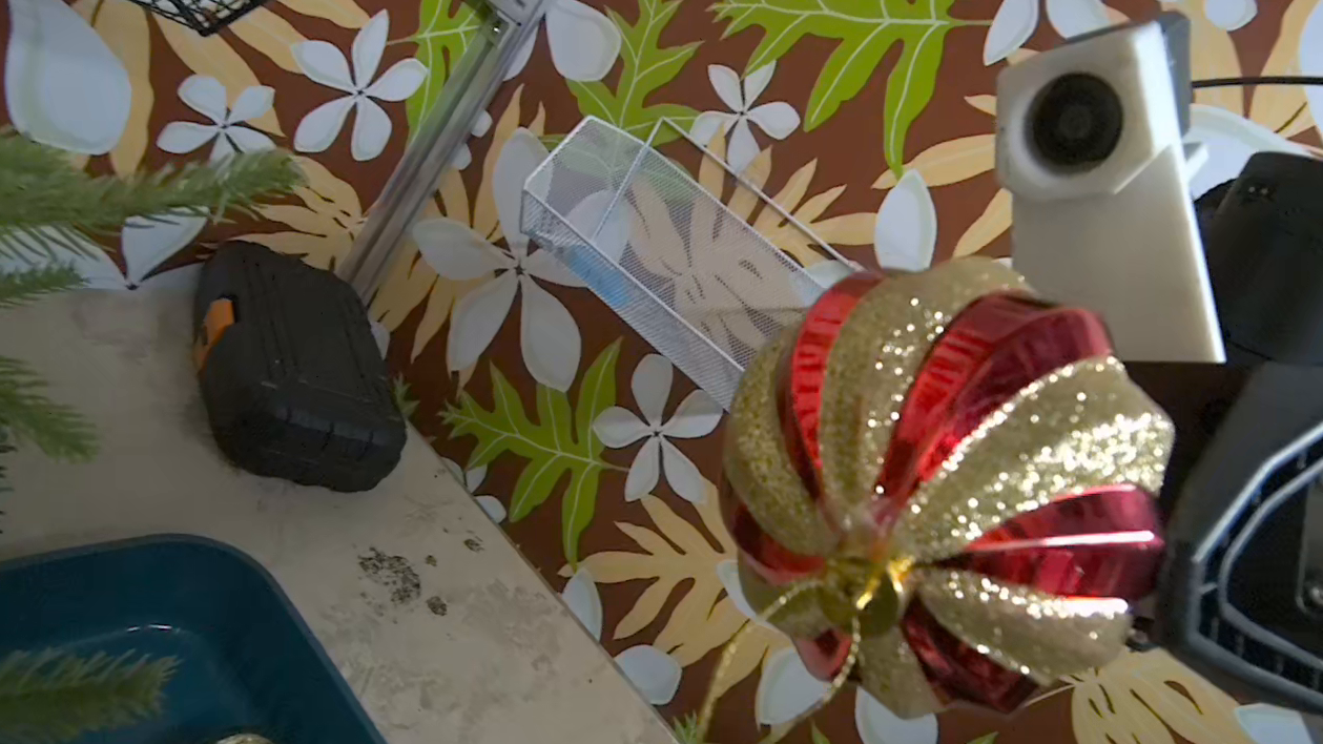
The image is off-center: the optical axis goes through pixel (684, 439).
pos of the ball relative to cam, x right, y down, z forward, in meters

[0.036, 0.005, 0.095]

